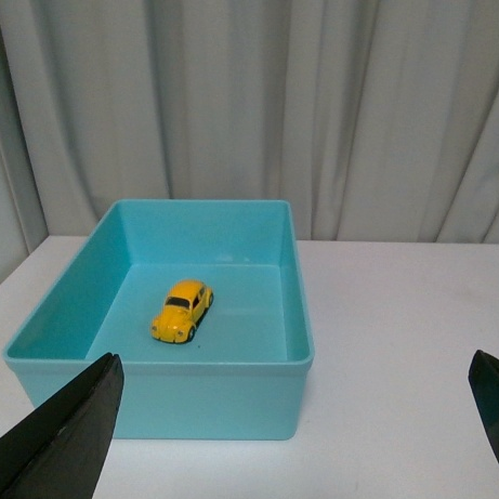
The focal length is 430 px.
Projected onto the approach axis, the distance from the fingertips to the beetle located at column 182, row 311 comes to 11.9 in.
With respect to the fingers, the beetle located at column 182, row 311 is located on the left.
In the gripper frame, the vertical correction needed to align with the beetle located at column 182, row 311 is 8.1 in down.
